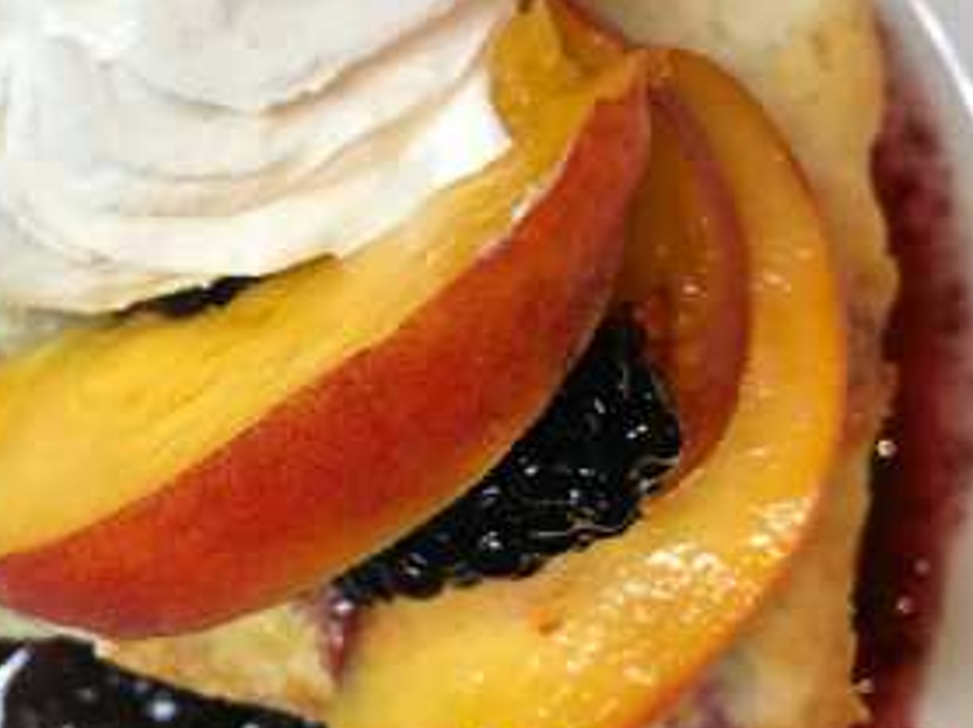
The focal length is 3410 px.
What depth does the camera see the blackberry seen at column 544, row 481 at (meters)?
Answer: About 0.252 meters from the camera.
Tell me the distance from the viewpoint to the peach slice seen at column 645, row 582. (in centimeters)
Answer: 26.4 centimeters.
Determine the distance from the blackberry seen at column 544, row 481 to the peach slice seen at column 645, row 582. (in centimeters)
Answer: Roughly 1.7 centimeters.
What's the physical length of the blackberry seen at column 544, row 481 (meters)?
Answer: Roughly 0.028 meters.
